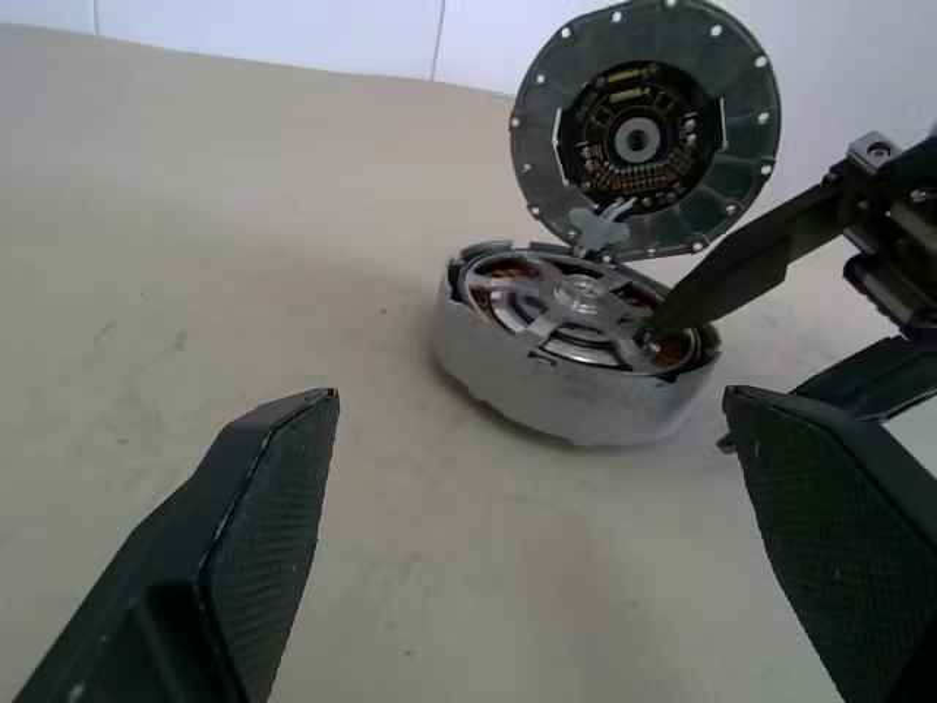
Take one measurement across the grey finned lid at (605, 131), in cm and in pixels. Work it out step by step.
Actual span: about 8.1 cm
Endpoints: (511, 131), (779, 131)
Span in the image = 779 - 511 = 268 px
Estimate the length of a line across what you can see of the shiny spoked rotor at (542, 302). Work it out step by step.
Actual span: about 8.1 cm
Endpoints: (461, 286), (695, 334)
Span in the image = sqrt((695 - 461)^2 + (334 - 286)^2) = 239 px
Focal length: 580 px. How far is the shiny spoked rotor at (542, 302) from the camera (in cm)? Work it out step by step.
Distance from the camera = focal length * actual span / span in the image = 580 * 8.1 / 239 = 19.7 cm
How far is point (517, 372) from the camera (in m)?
0.181
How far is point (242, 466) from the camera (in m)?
0.067
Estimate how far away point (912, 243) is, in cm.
15.2
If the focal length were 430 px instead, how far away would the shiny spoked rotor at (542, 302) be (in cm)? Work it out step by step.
Distance from the camera = focal length * actual span / span in the image = 430 * 8.1 / 239 = 14.6 cm
